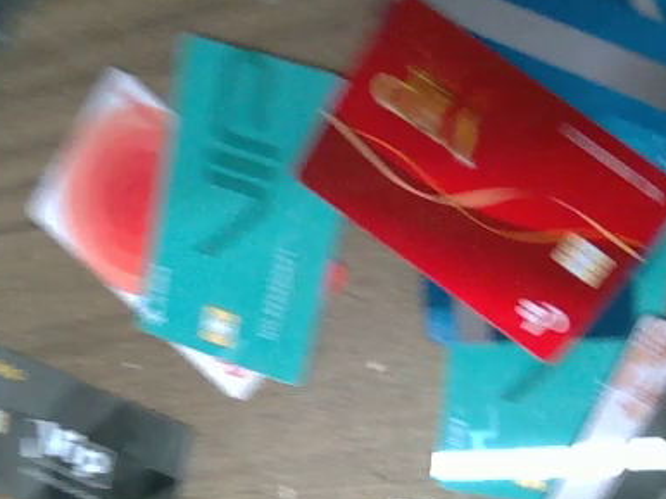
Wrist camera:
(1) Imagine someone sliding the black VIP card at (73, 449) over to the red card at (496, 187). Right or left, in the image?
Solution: Right.
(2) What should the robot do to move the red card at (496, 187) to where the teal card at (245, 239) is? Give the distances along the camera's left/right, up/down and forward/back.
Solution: 67mm to the left, 10mm down, 21mm forward.
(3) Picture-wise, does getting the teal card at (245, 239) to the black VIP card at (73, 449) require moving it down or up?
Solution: Down.
